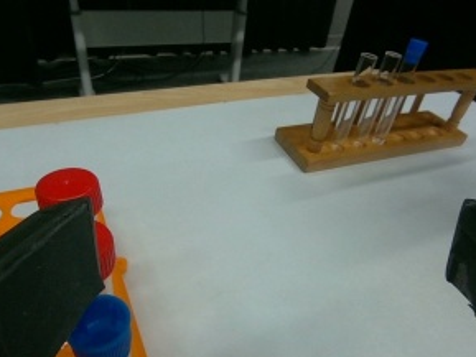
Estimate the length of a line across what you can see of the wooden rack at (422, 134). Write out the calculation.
Actual span ≈ 23.8 cm
Edges: (277, 131), (474, 96)
Span in the image = √((474 - 277)² + (131 - 96)²) = 200 px
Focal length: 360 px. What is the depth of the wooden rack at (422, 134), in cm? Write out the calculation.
Depth = focal length · actual span / span in the image = 360 · 23.8 / 200 = 42.8 cm
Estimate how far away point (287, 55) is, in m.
2.54
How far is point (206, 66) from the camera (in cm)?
217.8
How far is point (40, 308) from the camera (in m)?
0.06
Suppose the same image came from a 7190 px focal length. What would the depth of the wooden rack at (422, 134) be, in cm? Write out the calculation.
Depth = focal length · actual span / span in the image = 7190 · 23.8 / 200 = 855.6 cm
